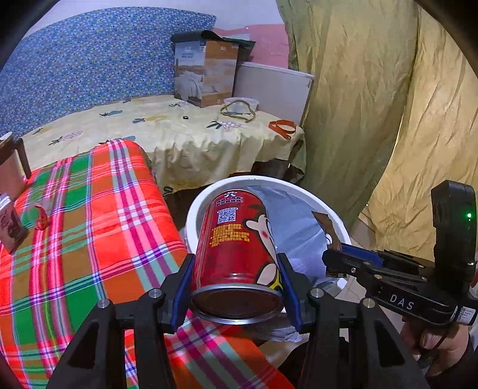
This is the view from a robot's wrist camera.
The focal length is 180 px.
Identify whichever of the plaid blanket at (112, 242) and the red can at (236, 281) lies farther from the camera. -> The plaid blanket.
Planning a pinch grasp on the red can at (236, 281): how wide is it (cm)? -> 4.8 centimeters.
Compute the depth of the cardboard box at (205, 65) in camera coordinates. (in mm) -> 882 millimeters.
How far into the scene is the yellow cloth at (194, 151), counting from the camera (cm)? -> 61.0 centimeters.
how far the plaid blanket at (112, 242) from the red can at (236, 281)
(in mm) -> 175 millimeters.
